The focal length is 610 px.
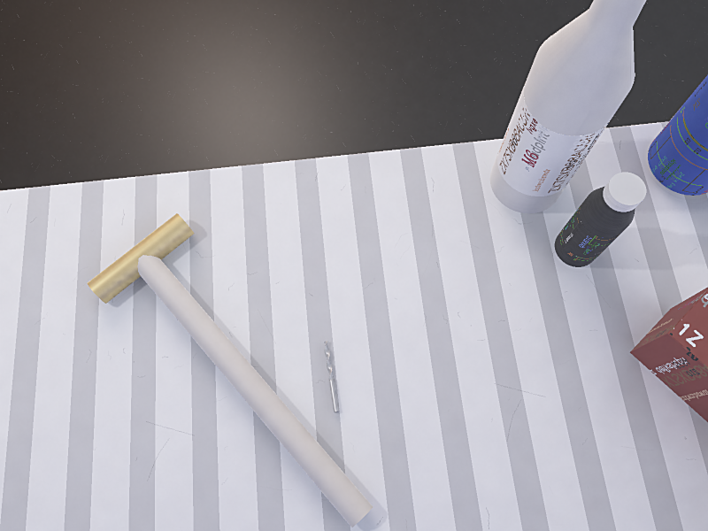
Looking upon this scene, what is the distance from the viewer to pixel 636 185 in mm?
495

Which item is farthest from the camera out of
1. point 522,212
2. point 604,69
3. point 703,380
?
point 522,212

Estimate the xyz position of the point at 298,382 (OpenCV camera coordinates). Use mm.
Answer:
(-53, 111, 578)

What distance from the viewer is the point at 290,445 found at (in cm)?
53.6

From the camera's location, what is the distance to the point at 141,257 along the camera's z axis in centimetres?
59.8

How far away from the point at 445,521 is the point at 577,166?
0.339 meters

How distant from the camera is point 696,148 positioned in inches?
22.24

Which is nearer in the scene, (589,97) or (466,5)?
(589,97)

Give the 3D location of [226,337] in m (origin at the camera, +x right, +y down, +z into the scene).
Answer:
(-0.121, 0.068, 0.576)

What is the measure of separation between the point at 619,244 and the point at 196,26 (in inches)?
51.55

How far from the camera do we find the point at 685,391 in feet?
1.802

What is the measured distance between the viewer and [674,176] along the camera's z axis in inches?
24.07

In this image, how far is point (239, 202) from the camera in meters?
0.644

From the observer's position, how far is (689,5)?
155.2 centimetres

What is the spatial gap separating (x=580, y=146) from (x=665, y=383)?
241 millimetres

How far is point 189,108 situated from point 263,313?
3.377ft

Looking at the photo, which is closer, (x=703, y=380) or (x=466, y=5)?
(x=703, y=380)
